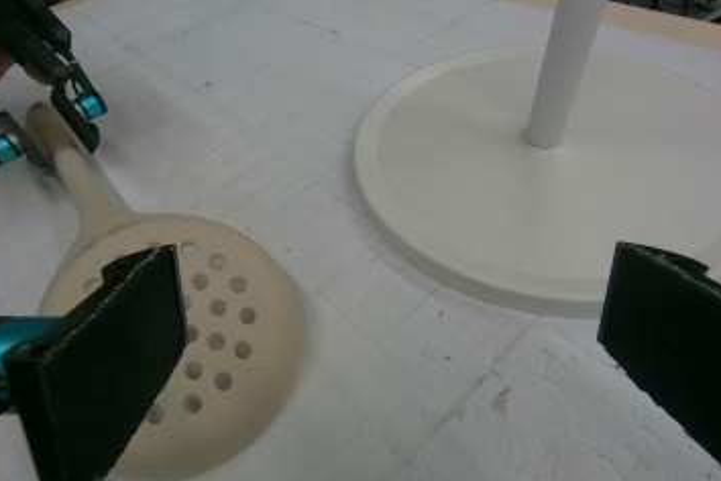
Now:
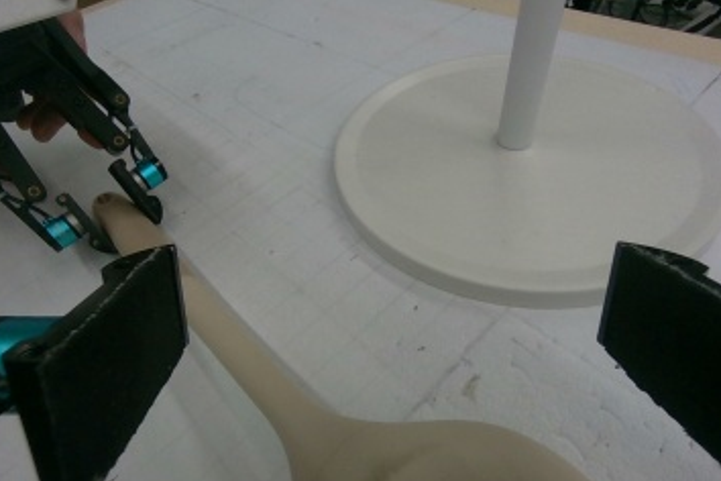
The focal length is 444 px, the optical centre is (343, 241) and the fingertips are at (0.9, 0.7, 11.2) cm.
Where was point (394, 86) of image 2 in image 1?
[416, 77]
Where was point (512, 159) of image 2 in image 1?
[541, 158]
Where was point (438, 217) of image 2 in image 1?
[464, 217]
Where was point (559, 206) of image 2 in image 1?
[591, 210]
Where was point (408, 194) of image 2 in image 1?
[432, 192]
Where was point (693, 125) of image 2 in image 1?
out of view
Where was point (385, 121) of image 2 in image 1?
[407, 114]
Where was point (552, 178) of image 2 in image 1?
[585, 179]
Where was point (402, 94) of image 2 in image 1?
[425, 85]
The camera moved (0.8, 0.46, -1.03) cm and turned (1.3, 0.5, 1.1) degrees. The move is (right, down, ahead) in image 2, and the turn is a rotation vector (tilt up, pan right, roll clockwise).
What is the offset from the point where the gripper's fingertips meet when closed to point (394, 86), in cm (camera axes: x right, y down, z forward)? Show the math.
In image 1: (416, 77)
Lens distortion: small
Without the rotation = (416, 77) rotated by (-1.3, -0.5, -1.1) degrees = (408, 87)
Shift in x = 408 - 394 = 14 px
Pixels from centre = 408 - 343 = 65 px
Depth = (focal length × move right - pixels from centre × move ahead) / shift = (444 × 0.8 - 65 × (-1.03)) / 14 = (355.2 - (-66.95)) / 14 = 422.15 / 14 = 30.2 cm
Right of the camera = (x - centre x) × depth / focal length = (394 - 343) × 30.2 / 444 = 3.5 cm
Down from the camera = (y - centre y) × depth / focal length = (86 - 241) × 30.2 / 444 = -10.5 cm
Offset = (right, down, depth) - fingertips = (3.5, -10.5, 30.2) - (0.9, 0.7, 11.2) = (2.6, -11.2, 19.0) cm
Between the fingers? no
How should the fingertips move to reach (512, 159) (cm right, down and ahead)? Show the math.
In image 1: (541, 158)
Lens distortion: small
Without the rotation = (541, 158) rotated by (-1.3, -0.5, -1.1) degrees = (534, 165)
Shift in x = 534 - 512 = 22 px
Pixels from centre = 534 - 343 = 191 px
Depth = (focal length × move right - pixels from centre × move ahead) / shift = (444 × 0.8 - 191 × (-1.03)) / 22 = (355.2 - (-196.73)) / 22 = 551.93 / 22 = 25.1 cm
Right of the camera = (x - centre x) × depth / focal length = (512 - 343) × 25.1 / 444 = 9.6 cm
Down from the camera = (y - centre y) × depth / focal length = (159 - 241) × 25.1 / 444 = -4.6 cm
Offset = (right, down, depth) - fingertips = (9.6, -4.6, 25.1) - (0.9, 0.7, 11.2) = (8.7, -5.3, 13.9) cm
Between the fingers? no
